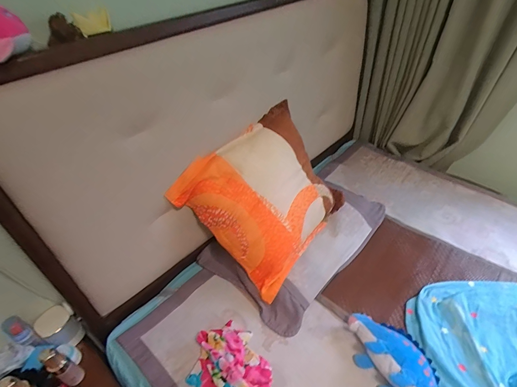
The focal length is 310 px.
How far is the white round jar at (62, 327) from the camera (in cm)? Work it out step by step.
Endpoints: (46, 310), (75, 346)
Actual span ≈ 13.8 cm
Span in the image = √((75 − 46)² + (346 − 310)²) = 46 px
Depth = focal length × actual span ÷ span in the image = 310 × 13.8 ÷ 46 = 93.0 cm
